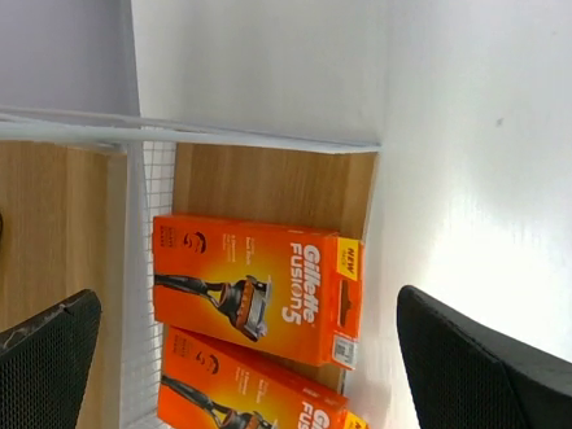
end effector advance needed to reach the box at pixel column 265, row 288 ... 14.4 cm
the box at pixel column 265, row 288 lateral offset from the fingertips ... right by 1.5 cm
